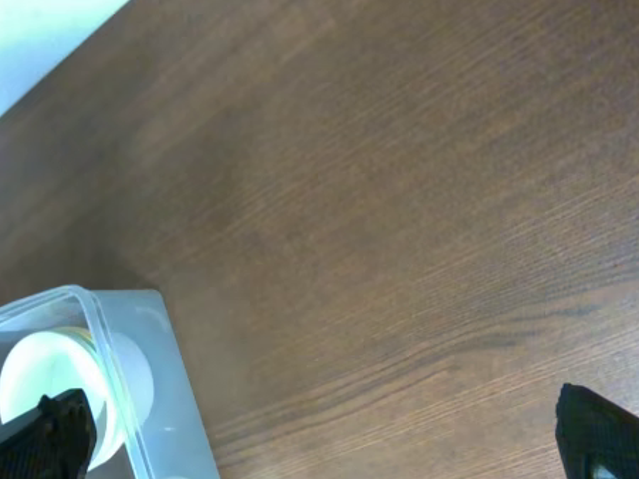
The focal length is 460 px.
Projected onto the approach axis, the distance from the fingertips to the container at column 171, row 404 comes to 0.22m.
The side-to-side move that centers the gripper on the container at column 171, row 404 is 0.12m to the left.
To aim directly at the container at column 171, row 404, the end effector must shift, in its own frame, down.
